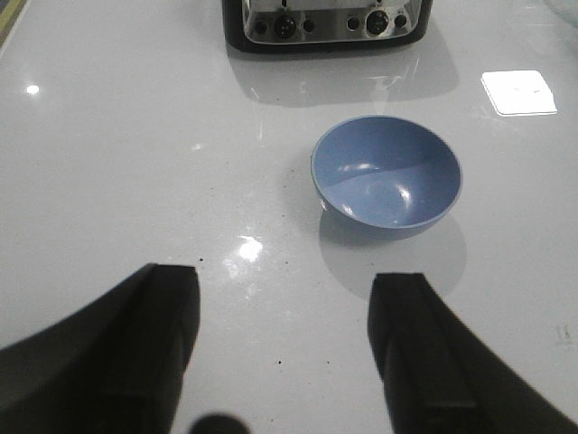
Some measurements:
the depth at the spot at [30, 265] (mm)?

The spot at [30, 265] sits about 401 mm away.

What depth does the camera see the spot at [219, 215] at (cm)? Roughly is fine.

Maybe 43 cm.

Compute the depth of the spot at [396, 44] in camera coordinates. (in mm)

I'd estimate 577 mm.

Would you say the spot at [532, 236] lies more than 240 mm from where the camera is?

Yes.

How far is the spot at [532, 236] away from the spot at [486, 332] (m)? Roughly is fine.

~0.11 m

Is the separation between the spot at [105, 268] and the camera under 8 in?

No.

